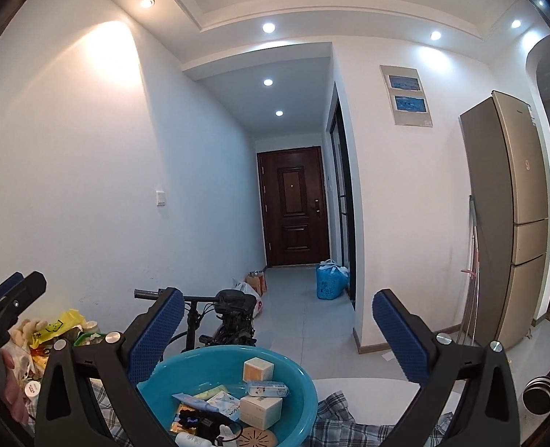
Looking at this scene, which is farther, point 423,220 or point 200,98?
point 200,98

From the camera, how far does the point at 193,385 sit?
386 mm

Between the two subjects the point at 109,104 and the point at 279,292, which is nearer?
the point at 109,104

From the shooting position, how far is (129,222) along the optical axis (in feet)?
3.283

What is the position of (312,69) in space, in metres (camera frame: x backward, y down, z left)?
(-1.741, -1.466, -0.349)

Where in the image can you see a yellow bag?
(59, 327)

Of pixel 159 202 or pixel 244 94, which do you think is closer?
pixel 159 202

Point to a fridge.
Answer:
(510,218)

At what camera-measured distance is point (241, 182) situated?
3.081 metres

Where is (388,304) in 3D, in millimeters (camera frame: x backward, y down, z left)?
(-86, 36, -51)

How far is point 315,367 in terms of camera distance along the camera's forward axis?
4.450 feet

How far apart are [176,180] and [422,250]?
1798 mm

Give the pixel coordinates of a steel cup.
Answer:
(539, 394)

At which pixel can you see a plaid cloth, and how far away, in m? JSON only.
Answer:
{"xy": [335, 412], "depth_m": 0.292}

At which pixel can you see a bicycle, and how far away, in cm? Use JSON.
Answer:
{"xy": [226, 320], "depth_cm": 123.2}

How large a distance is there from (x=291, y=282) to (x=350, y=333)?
1.627 metres

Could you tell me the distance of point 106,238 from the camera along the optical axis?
2.736ft

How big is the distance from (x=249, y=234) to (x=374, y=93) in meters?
2.505

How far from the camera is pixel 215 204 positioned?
215.7 centimetres

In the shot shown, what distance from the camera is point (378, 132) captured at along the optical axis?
1.273 metres

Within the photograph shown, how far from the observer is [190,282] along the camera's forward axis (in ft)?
5.124

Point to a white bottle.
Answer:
[193,441]

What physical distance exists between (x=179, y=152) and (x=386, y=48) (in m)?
1.810
